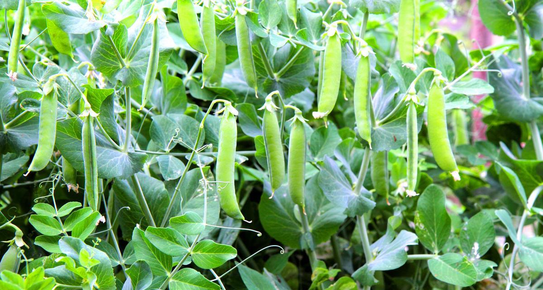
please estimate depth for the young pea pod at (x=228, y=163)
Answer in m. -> 0.442
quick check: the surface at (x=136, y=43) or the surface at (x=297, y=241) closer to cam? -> surface at (x=136, y=43)
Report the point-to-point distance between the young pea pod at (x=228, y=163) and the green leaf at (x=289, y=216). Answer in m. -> 0.121
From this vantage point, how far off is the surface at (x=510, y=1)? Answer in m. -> 0.584
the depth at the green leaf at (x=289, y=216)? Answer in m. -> 0.547
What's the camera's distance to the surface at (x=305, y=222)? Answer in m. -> 0.540
